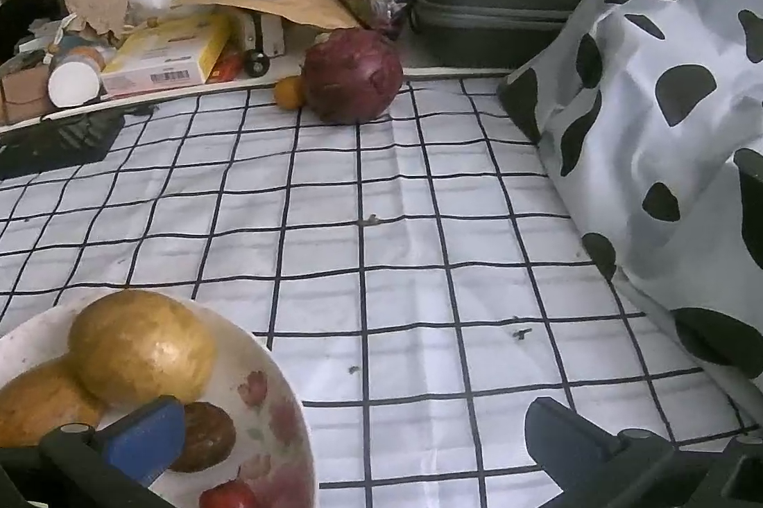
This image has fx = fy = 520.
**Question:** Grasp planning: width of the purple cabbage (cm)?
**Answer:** The purple cabbage: about 7.7 cm.

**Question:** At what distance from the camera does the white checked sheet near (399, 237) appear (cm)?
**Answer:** The depth is 30.1 cm.

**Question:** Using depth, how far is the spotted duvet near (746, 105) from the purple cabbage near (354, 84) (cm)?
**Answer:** About 27.2 cm.

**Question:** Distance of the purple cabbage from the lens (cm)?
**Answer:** It's roughly 35.0 cm from the lens.

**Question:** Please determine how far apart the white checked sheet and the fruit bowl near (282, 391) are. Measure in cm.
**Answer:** Just about 13.0 cm.

